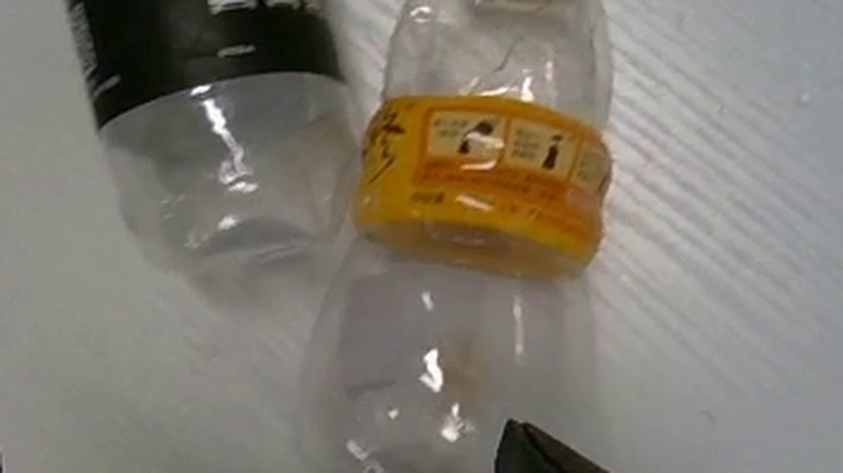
**Question:** If the image were flipped horizontally, which would be further left, the yellow-capped bottle at (476, 206) or the black-labelled bottle at (204, 51)?
**Answer:** the yellow-capped bottle

**Question:** If the screen darkens row by row starting at the bottom, which of the black-labelled bottle at (204, 51) or the yellow-capped bottle at (476, 206) goes dark first?
**Answer:** the yellow-capped bottle

**Question:** False or true: from the camera, it is false that the yellow-capped bottle at (476, 206) is right of the black-labelled bottle at (204, 51)?
**Answer:** false

